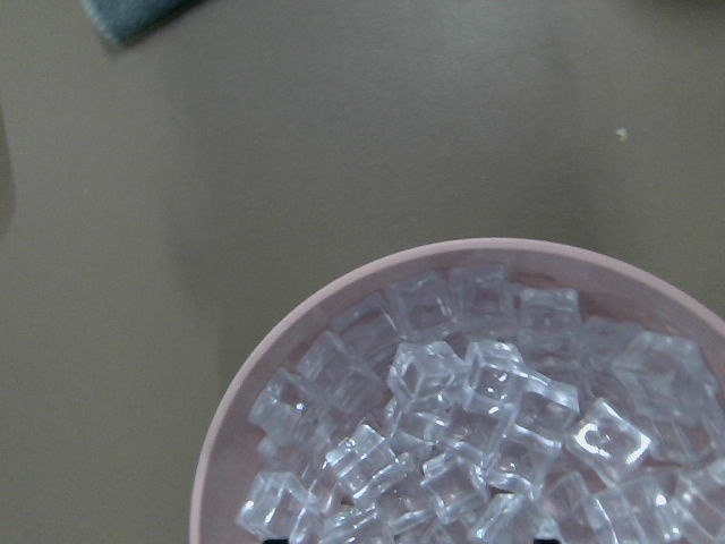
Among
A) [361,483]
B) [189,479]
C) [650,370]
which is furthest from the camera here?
[189,479]

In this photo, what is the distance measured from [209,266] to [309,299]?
0.12 metres

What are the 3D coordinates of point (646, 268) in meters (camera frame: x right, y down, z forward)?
(0.133, -0.001, 0.248)

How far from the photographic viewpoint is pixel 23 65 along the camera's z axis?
29.6 cm

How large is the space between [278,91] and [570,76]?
0.480 ft

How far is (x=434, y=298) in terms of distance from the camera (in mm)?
191

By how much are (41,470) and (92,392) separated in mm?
55

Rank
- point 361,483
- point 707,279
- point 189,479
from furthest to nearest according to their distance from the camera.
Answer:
point 189,479 → point 707,279 → point 361,483

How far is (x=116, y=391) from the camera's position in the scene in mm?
287

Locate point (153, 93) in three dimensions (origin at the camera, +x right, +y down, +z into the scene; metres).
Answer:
(-0.114, -0.096, 0.284)

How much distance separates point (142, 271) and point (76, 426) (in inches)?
3.73

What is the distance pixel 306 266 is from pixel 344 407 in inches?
3.45

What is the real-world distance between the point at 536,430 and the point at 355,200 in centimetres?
13.7

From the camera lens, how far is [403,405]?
0.21m

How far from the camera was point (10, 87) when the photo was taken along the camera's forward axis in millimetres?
297

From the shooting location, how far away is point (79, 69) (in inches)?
11.45

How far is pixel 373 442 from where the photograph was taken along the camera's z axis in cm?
21.2

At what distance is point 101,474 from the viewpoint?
0.29 metres

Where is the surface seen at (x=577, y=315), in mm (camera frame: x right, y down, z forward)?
(77, 16, 190)

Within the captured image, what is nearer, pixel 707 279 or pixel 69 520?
pixel 707 279

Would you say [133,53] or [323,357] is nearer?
[323,357]

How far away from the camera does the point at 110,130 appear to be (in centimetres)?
28.8

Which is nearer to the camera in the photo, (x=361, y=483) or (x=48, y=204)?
(x=361, y=483)
